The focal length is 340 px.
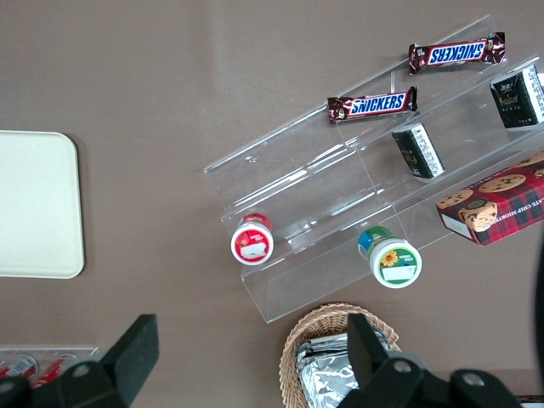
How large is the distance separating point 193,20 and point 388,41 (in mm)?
311

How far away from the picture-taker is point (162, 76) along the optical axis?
547 mm

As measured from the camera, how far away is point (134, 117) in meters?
0.557

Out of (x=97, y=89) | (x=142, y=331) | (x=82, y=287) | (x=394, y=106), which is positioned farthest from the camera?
(x=82, y=287)

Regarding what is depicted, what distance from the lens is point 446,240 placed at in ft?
1.938

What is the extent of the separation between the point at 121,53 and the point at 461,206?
21.32 inches

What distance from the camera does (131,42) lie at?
0.538 m

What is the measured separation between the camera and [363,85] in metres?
0.549

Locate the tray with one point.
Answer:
(39, 204)

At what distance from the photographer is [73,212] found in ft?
1.907

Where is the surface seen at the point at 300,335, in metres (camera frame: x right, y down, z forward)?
(0.041, 0.239, 0.603)

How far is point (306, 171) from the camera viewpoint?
568 millimetres

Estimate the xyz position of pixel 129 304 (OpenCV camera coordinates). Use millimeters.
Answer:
(-268, 187, 615)

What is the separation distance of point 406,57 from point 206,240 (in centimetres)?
45.1

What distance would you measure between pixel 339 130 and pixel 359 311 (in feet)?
1.062

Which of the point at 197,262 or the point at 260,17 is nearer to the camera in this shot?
the point at 260,17

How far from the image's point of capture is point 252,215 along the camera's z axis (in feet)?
1.546

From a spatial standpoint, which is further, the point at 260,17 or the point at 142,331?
the point at 260,17
